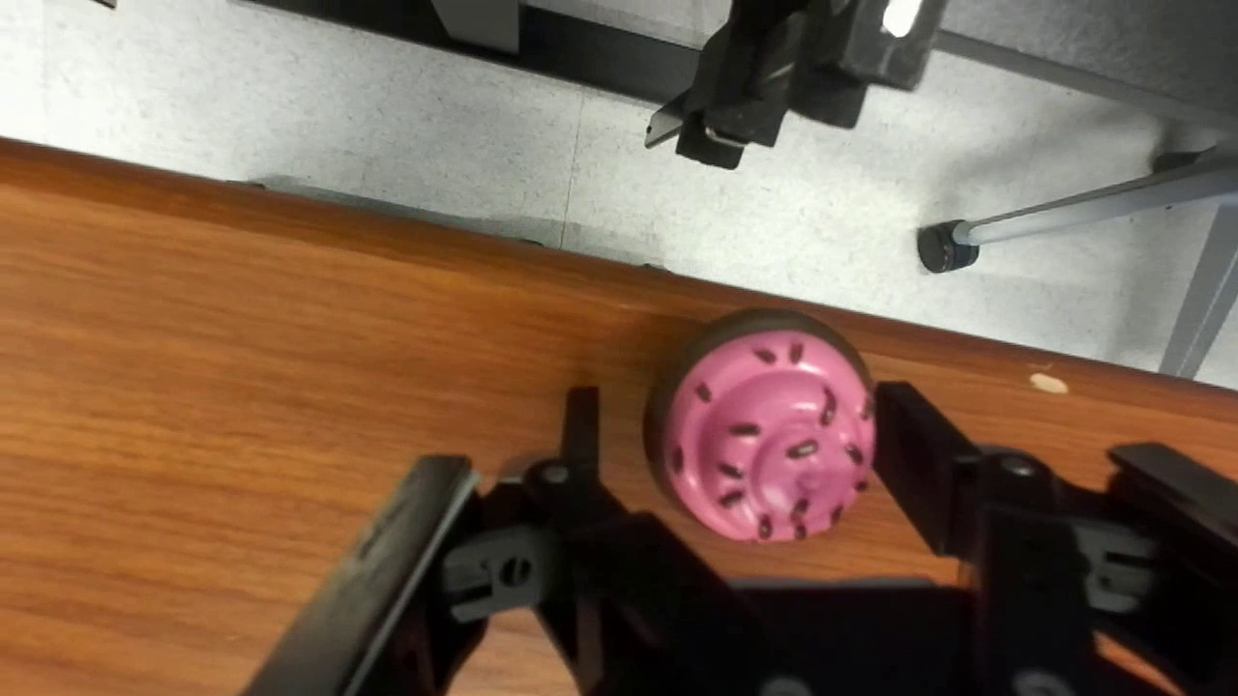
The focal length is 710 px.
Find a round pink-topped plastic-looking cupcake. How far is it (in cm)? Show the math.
Position in the image: (758, 414)
Edge pixels: (694, 514), (845, 340)
Apparent size = sqrt((845 - 694)^2 + (514 - 340)^2) = 230 px
True size ≈ 4.7 cm
Distance from the camera = focal length * true size / apparent size = 710 * 4.7 / 230 = 14.5 cm
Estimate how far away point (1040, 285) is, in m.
0.999
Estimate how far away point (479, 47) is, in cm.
81.4
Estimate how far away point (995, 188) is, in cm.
95.7
